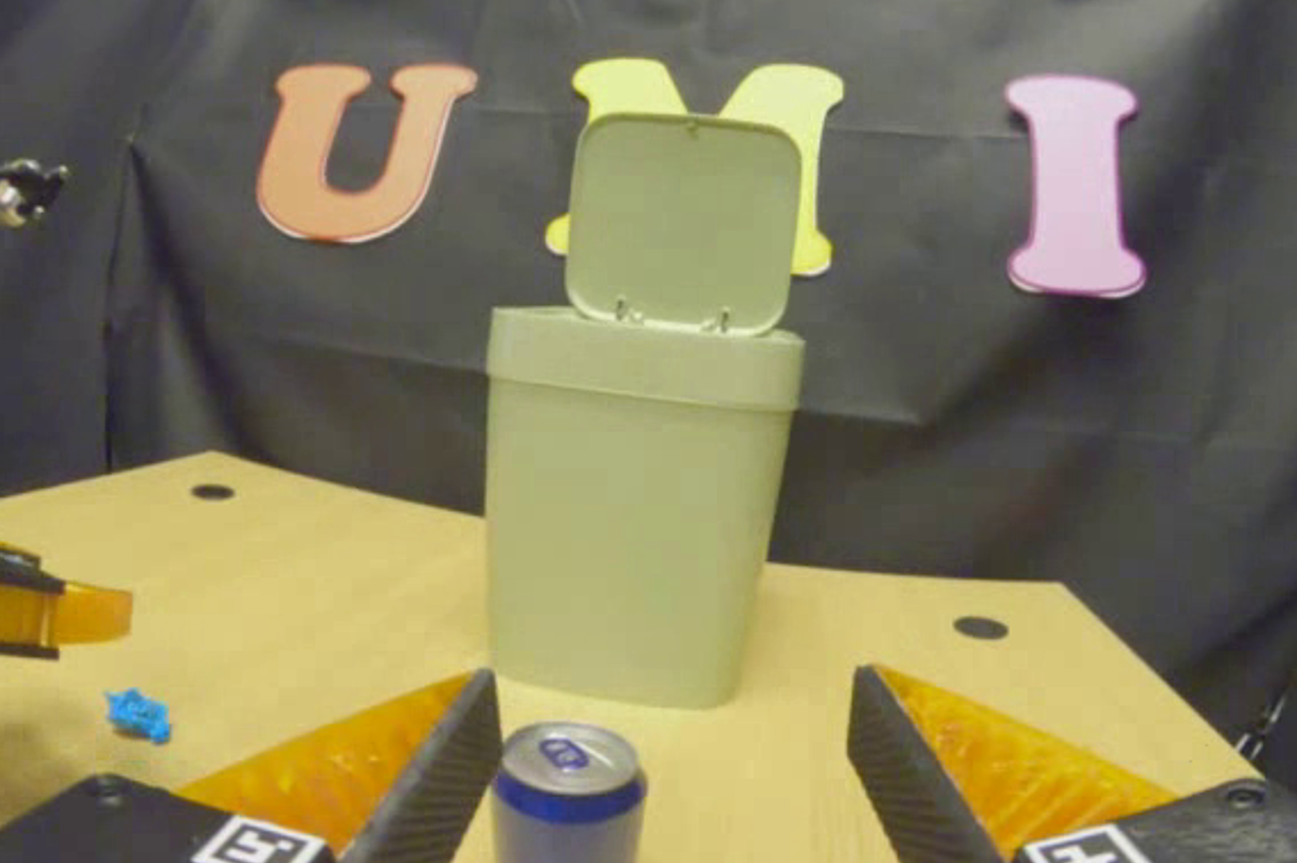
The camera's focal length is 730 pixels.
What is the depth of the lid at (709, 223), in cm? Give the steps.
Actual size ≈ 19.0 cm
Opposite edges: (571, 211), (796, 232)
Size in pixels = √((796 − 571)² + (232 − 211)²) = 226 px
Distance = focal length × actual size ÷ size in pixels = 730 × 19.0 ÷ 226 = 61.4 cm
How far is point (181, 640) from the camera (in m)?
0.410
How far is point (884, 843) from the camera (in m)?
0.314
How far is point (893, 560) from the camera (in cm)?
80.0
